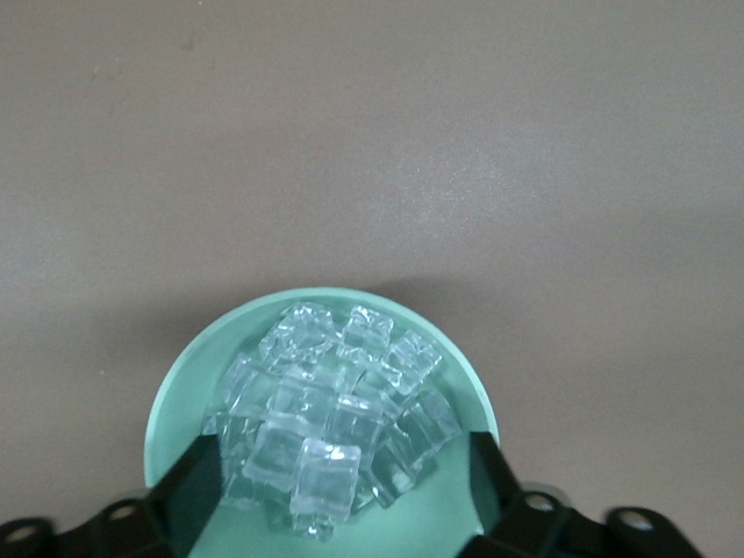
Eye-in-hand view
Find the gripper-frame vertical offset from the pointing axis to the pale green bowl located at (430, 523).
down: 4.5 cm
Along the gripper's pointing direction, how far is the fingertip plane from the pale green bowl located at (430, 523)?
1.9 cm
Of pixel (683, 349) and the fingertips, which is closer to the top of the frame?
pixel (683, 349)
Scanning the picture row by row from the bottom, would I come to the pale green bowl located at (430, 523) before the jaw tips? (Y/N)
Y
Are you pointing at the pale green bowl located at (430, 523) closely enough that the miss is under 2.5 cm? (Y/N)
N
